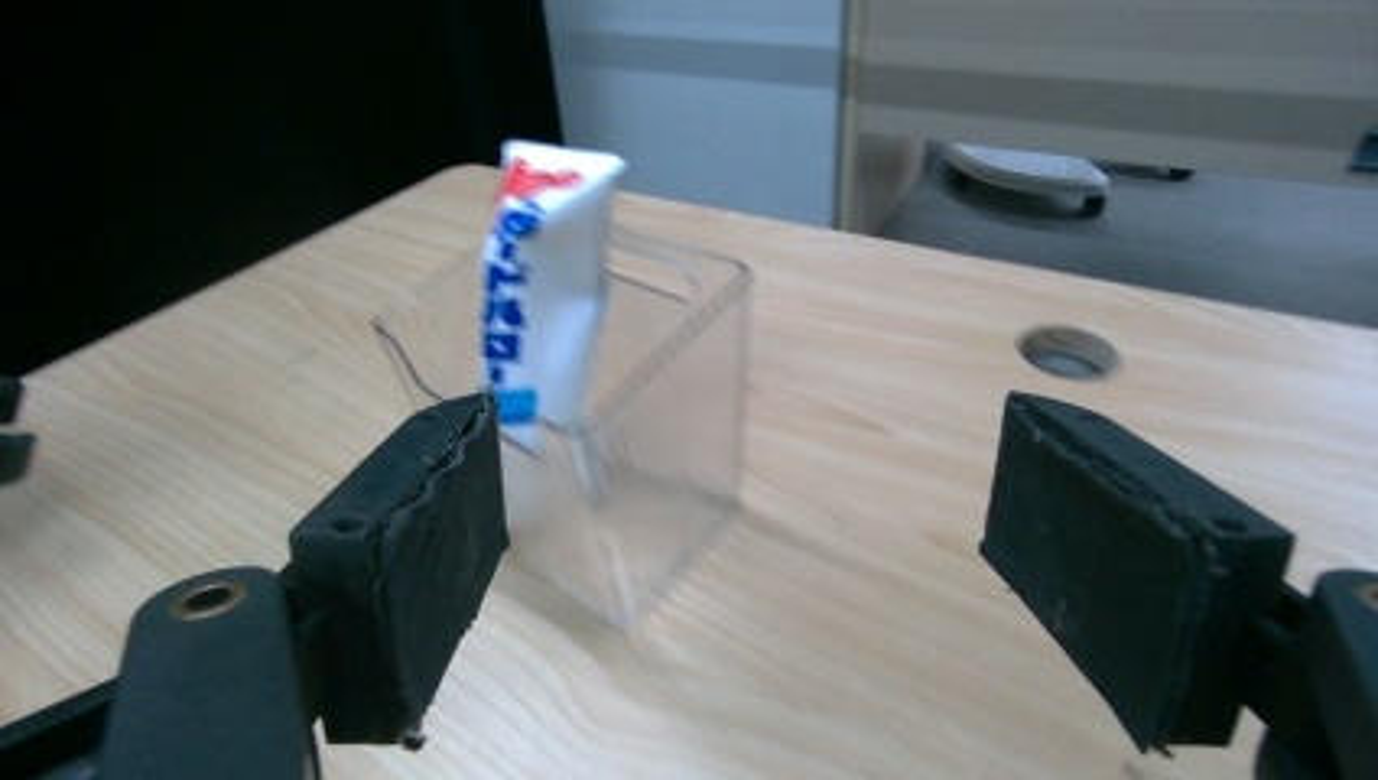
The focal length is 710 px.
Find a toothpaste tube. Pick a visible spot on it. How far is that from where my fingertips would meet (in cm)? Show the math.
Where the fingertips would meet: at (743, 430), depth: about 11.2 cm
Toothpaste tube: at (547, 235), depth: about 21.0 cm
Ahead = object depth - fingertip depth = 21.0 - 11.2 = 9.8 cm
Right of the fingertips: about -5.1 cm
Down from the fingertips: about -5.2 cm
Total distance = sqrt(ahead^2 + right^2 + down^2) = sqrt(9.8^2 + (-5.1)^2 + (-5.2)^2) = 12.2 cm
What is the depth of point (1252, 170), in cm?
112.9
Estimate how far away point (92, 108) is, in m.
0.959
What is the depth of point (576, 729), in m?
0.238
